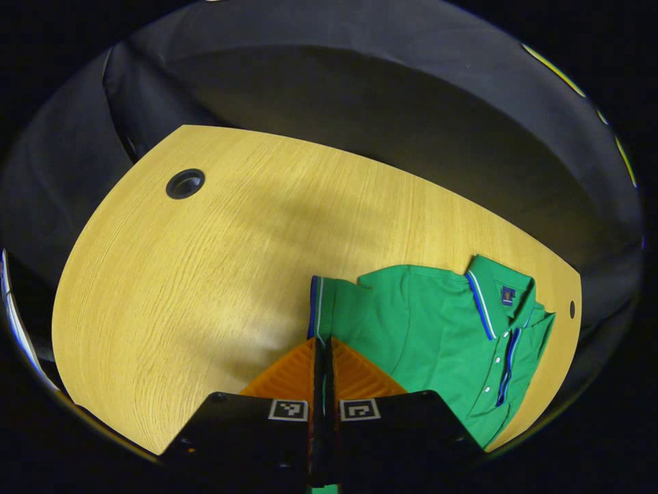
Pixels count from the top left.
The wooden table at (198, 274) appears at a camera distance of 0.186 meters.
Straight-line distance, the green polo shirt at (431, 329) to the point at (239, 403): 0.196 meters.
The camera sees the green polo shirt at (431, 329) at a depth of 0.193 meters.
